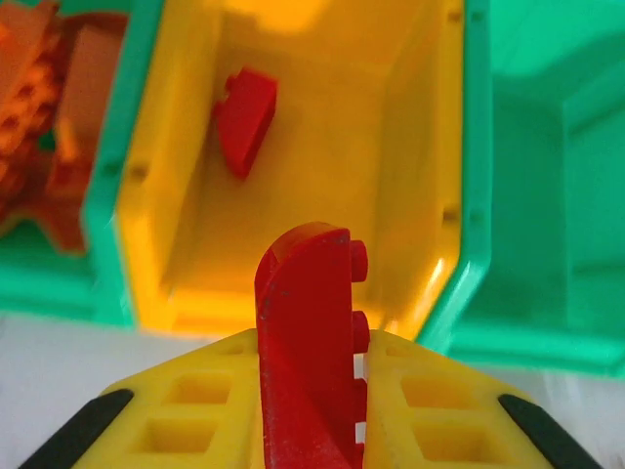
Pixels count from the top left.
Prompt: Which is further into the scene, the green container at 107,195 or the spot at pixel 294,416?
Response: The green container at 107,195, I'd say.

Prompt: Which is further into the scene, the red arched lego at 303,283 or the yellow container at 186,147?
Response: The yellow container, I'd say.

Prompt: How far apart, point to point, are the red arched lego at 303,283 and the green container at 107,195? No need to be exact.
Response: They're about 9 cm apart.

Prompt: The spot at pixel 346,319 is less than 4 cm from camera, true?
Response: No.

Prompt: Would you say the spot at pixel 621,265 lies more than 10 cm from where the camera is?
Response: Yes.

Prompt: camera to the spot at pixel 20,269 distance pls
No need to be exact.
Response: Roughly 15 cm from the viewpoint.

